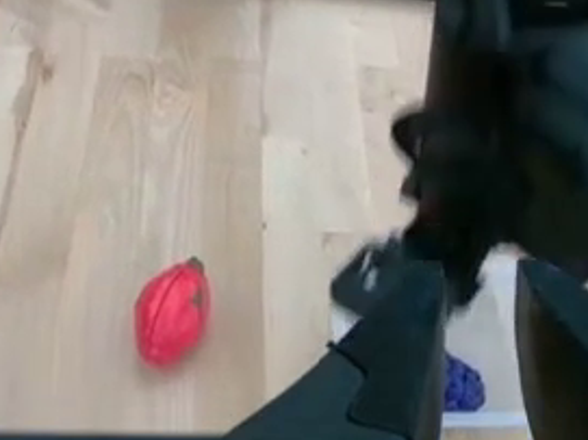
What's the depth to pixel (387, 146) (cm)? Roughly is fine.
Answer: 64 centimeters
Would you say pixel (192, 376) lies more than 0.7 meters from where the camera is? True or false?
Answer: false
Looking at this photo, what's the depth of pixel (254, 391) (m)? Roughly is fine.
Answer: 0.51 meters
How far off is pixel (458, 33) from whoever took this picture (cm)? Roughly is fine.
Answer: 27 centimeters
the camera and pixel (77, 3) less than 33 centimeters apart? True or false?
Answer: false
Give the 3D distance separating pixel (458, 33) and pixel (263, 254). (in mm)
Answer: 323 millimeters
